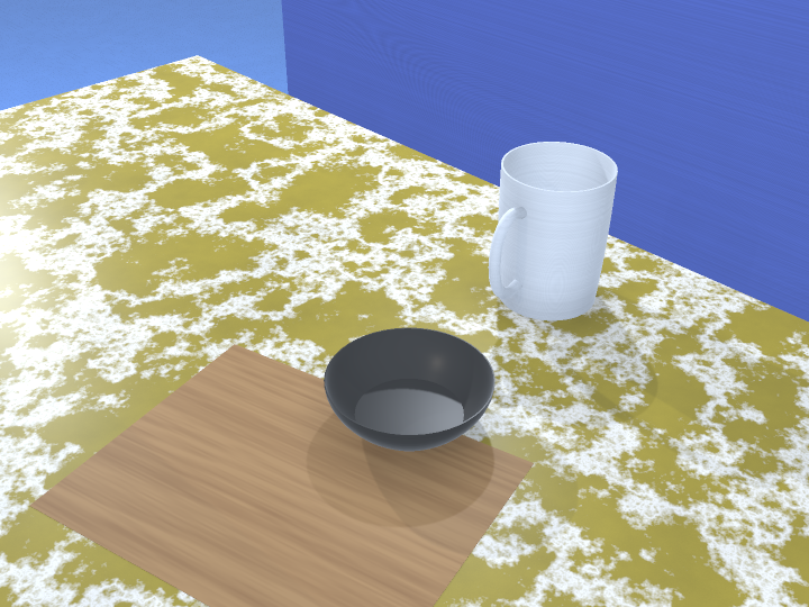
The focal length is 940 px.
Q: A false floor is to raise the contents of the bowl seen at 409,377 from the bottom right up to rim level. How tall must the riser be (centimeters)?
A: 3.4
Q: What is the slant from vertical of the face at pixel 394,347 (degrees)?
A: 29
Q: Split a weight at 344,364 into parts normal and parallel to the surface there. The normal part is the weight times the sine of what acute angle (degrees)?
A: 24
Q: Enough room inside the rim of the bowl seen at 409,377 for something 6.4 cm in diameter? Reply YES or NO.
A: YES
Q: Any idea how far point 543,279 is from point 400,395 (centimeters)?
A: 16.6
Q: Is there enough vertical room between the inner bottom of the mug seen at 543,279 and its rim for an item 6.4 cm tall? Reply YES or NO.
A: YES
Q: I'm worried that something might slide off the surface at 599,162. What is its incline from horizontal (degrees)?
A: 90
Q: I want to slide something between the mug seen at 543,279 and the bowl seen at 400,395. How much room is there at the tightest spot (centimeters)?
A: 6.8
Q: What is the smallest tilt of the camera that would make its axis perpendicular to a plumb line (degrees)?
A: 34
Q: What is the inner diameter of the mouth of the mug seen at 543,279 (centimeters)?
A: 9.4
